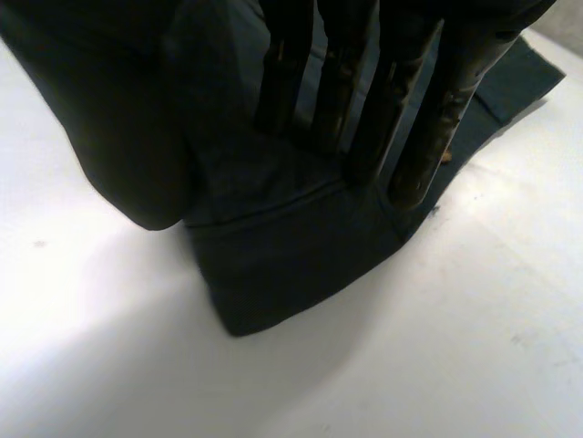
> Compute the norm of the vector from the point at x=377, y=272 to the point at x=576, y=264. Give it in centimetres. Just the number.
12.8
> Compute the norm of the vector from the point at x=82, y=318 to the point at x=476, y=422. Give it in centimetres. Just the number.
13.9
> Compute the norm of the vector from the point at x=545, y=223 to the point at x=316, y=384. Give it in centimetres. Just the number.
18.2
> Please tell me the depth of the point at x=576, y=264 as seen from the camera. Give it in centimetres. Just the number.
19.6
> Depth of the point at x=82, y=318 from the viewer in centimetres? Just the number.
11.9
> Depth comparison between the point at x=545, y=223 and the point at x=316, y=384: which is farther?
point at x=545, y=223
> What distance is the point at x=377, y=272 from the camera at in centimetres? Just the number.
15.4
